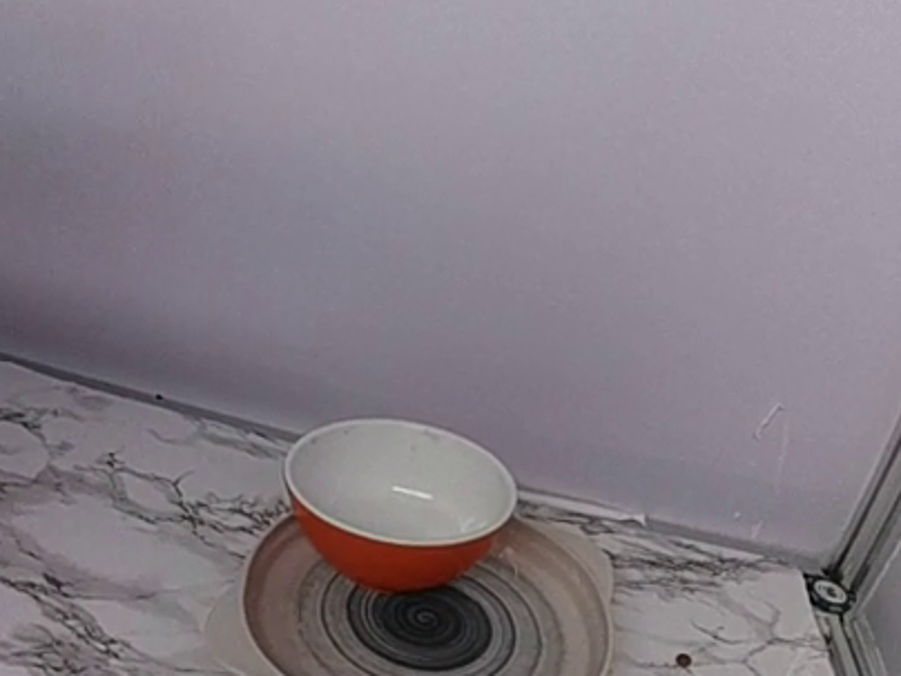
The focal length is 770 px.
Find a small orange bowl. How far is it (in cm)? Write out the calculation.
Pixel: (400, 505)
Endpoints: (293, 505), (514, 505)
Span in pixels = 514 − 293 = 221 px
Physical span ≈ 11.0 cm
Depth = focal length × physical span / span in pixels = 770 × 11.0 / 221 = 38.3 cm
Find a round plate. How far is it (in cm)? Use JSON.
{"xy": [480, 668], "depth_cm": 35.2}
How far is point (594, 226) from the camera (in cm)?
47.1
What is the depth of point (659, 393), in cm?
51.0
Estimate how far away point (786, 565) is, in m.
0.50
